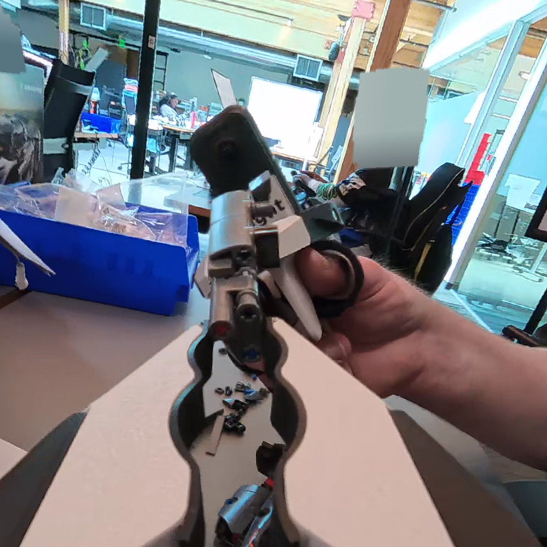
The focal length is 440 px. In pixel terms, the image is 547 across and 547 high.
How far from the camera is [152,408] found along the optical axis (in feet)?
0.29

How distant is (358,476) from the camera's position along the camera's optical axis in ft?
0.24

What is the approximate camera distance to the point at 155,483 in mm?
69

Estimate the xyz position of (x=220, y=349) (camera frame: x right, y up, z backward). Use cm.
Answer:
(-7.0, -10.0, -54.0)

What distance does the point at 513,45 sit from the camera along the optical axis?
495.3 centimetres

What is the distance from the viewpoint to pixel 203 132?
0.983ft

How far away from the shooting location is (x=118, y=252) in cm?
56.6

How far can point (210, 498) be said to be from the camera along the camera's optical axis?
11.95 inches

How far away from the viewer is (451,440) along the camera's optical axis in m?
0.47

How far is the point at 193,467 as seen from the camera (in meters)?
0.07
